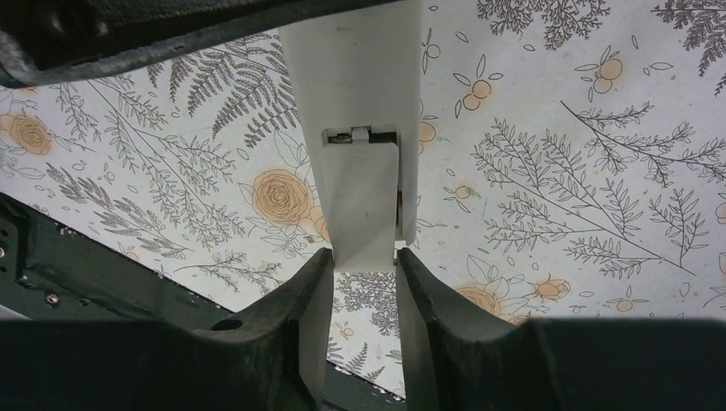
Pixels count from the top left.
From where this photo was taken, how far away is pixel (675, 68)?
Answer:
17.4 cm
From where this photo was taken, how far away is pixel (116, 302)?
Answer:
30.2 cm
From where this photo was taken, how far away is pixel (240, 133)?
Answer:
22.2 cm
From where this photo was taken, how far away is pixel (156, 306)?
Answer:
30.0 cm
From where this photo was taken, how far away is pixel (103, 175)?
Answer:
25.0 cm
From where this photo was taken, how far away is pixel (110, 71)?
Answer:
6.9 cm
